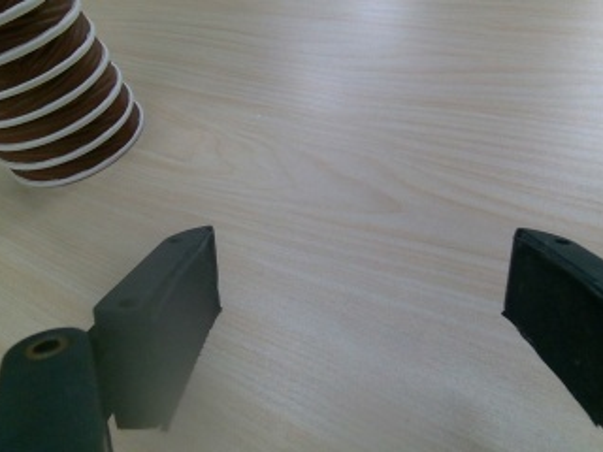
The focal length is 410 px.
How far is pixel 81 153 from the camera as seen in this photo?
0.238 meters

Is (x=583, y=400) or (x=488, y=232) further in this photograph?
(x=488, y=232)

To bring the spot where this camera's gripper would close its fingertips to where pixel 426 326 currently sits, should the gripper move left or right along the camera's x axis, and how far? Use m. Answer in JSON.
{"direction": "right", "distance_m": 0.033}

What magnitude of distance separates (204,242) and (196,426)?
89 mm

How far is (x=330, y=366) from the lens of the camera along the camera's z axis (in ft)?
0.499

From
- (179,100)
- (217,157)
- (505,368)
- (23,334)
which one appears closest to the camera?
(505,368)

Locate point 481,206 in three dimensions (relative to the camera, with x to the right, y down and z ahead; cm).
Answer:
(8.3, -0.9, 18.4)

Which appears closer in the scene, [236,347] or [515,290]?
[515,290]

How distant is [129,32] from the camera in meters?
0.366

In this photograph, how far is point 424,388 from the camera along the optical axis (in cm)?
14.1

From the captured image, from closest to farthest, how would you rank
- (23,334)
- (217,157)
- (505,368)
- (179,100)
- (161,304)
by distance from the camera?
(161,304) → (505,368) → (23,334) → (217,157) → (179,100)

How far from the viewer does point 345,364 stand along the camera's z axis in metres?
0.151

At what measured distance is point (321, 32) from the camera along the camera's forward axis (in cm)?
30.8

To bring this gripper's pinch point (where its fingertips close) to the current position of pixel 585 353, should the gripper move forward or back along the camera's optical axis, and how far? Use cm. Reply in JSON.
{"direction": "back", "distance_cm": 4.0}

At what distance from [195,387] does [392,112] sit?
177 millimetres

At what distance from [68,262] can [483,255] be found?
19.7cm

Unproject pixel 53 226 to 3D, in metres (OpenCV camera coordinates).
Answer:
(-0.133, 0.001, 0.227)

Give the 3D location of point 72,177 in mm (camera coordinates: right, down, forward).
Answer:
(-133, -28, 245)

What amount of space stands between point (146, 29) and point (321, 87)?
0.645ft

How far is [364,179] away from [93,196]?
0.153 metres

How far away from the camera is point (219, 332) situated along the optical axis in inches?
6.66

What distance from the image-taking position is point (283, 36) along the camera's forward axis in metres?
0.315

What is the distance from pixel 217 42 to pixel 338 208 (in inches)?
8.07

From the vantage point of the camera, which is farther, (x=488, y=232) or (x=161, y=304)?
(x=488, y=232)

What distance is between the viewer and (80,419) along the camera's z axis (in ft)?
0.165

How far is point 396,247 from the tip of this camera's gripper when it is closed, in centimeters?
7.2

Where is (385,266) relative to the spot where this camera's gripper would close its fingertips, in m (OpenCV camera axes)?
(0.021, 0.009, 0.062)
